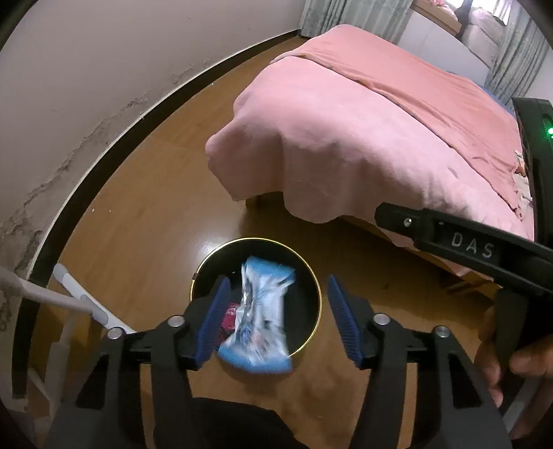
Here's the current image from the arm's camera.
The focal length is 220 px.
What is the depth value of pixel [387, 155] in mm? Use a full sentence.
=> The camera's distance to pixel [387, 155] comes out to 321 millimetres.
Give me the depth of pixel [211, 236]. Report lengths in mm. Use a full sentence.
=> The distance from the camera to pixel [211, 236] is 655 millimetres.
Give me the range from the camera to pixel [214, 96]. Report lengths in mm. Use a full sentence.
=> The estimated depth of pixel [214, 96] from the camera is 983 millimetres.
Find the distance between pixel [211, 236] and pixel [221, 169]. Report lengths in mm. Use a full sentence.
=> Pixel [211, 236] and pixel [221, 169] sit about 310 millimetres from each other.
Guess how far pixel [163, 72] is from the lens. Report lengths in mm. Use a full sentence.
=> The z-distance from the camera to pixel [163, 72] is 668 millimetres.
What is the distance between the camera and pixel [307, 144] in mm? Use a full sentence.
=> The camera is separated from pixel [307, 144] by 323 millimetres.
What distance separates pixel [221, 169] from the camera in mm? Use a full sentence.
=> Seen from the camera, pixel [221, 169] lies at a depth of 395 millimetres.
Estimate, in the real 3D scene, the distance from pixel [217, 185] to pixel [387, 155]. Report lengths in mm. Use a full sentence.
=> A straight line from pixel [217, 185] to pixel [387, 155] would be 574 millimetres long.
